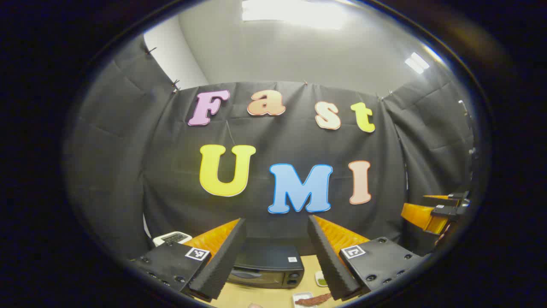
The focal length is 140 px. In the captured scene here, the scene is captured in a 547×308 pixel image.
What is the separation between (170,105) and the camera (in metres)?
0.835

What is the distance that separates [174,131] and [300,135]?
872 mm

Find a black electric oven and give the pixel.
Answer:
(267, 267)

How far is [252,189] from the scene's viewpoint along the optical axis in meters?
0.704

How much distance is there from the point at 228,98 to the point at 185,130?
0.400 m

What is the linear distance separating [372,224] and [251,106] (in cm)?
115.1

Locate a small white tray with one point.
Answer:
[298, 297]

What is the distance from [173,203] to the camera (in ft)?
2.183

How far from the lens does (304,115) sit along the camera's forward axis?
2.660 feet

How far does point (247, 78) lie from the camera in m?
2.040

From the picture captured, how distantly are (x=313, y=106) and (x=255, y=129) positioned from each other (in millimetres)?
421

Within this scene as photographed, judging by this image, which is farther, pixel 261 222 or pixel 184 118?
pixel 184 118

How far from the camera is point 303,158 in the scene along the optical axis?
0.748 m

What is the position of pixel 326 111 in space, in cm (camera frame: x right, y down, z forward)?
(34.4, -33.5, 80.0)

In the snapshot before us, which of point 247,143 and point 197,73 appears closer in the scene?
point 247,143

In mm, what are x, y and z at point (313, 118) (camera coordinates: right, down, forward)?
(250, -270, 801)

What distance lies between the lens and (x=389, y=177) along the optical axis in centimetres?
61.5

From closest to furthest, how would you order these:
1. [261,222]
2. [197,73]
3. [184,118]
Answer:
[261,222]
[184,118]
[197,73]

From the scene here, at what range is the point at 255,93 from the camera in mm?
862
